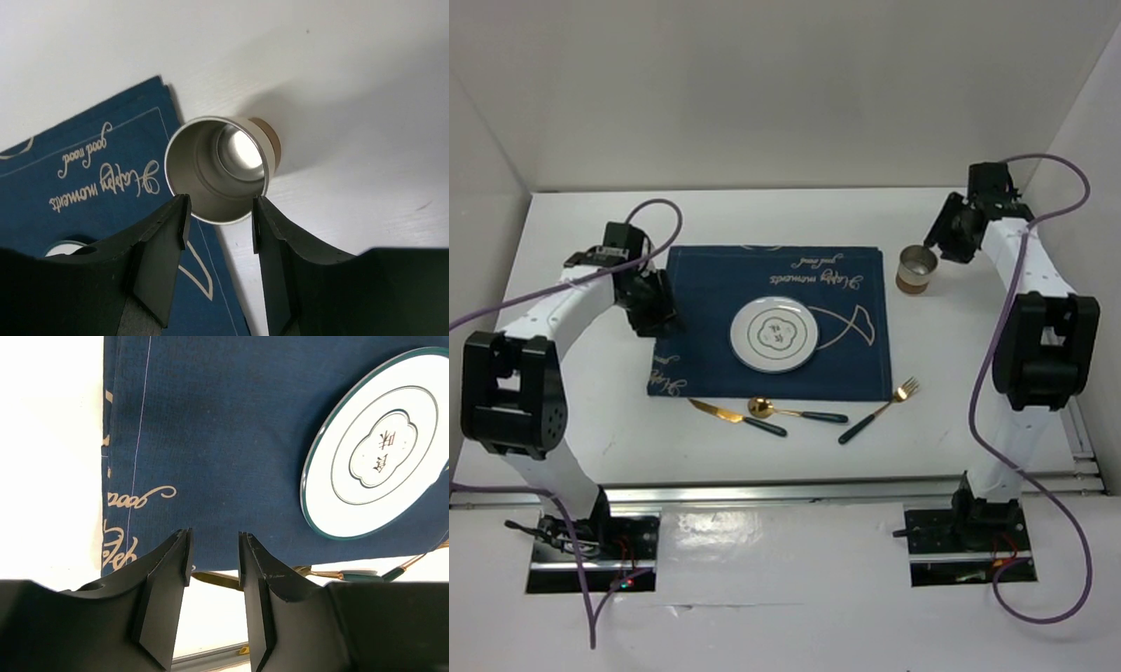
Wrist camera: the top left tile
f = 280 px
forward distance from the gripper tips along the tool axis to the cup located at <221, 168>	0.093 m
